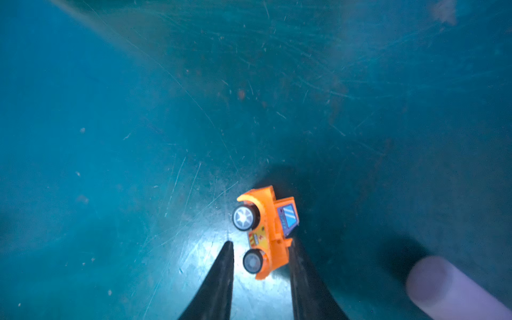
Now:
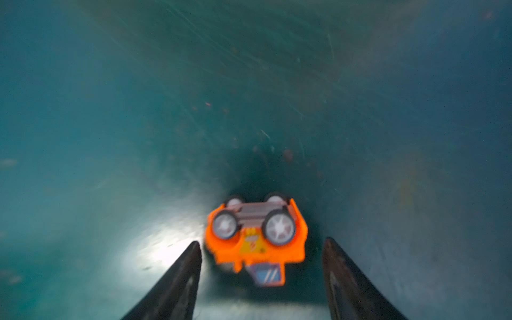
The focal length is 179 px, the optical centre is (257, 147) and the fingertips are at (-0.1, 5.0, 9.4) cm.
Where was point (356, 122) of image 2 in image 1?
[289, 59]
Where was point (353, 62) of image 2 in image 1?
[284, 17]
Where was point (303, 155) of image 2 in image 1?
[252, 92]
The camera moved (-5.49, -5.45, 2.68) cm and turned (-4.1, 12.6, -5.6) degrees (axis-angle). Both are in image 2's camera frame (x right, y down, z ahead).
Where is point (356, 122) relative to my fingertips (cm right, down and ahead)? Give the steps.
Same point in image 1: (289, 59)
Lens distortion: small
With the camera's turn undone = (289, 59) rotated by (4.1, -12.6, 5.6) degrees = (259, 46)
Shift in x = 259 - 356 = -97 px
Pixels from centre = 259 - 257 = 2 px
Depth = (focal length * move right - pixels from centre * move ahead) / shift = (179 * (-5.49) - 2 * 2.68) / (-97) = (-982.71 - 5.36) / (-97) = -988.07 / (-97) = 10.2 cm
Right of the camera = (x - centre x) * depth / focal length = (356 - 257) * 10.2 / 179 = 5.6 cm
Down from the camera = (y - centre y) * depth / focal length = (122 - 147) * 10.2 / 179 = -1.4 cm
From the fingertips = (right, down, depth) - fingertips = (5.6, -1.4, 10.2) - (-0.1, 5.0, 9.4) = (5.7, -6.4, 0.8) cm
If I closed now, would that point be between the fingertips? no
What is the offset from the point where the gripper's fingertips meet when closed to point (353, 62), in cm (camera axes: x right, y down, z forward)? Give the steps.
Same point in image 1: (284, 17)
Lens distortion: small
With the camera's turn undone = (284, 17) rotated by (4.1, -12.6, 5.6) degrees = (259, 0)
Shift in x = 259 - 353 = -94 px
Pixels from centre = 259 - 257 = 2 px
Depth = (focal length * move right - pixels from centre * move ahead) / shift = (179 * (-5.49) - 2 * 2.68) / (-94) = (-982.71 - 5.36) / (-94) = -988.07 / (-94) = 10.5 cm
Right of the camera: about 5.6 cm
Down from the camera: about -4.6 cm
From the fingertips = (right, down, depth) - fingertips = (5.6, -4.6, 10.5) - (-0.1, 5.0, 9.4) = (5.7, -9.6, 1.1) cm
If I closed now, would that point be between the fingertips? no
